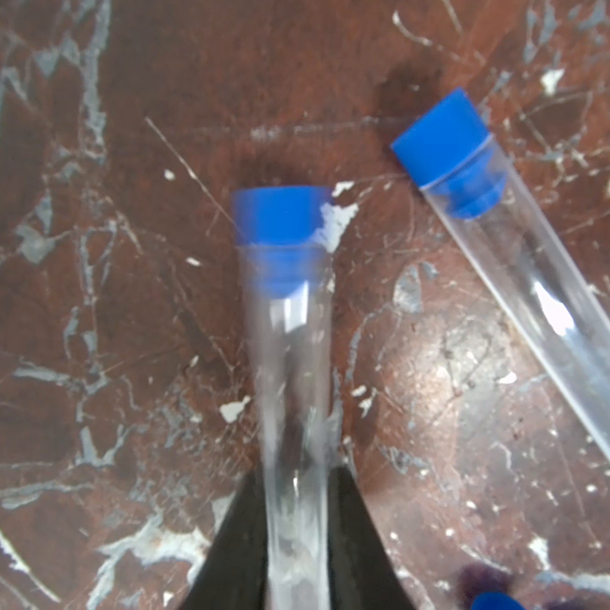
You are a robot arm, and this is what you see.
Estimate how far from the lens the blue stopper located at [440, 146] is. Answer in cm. 6.7
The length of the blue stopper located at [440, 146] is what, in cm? 2.0
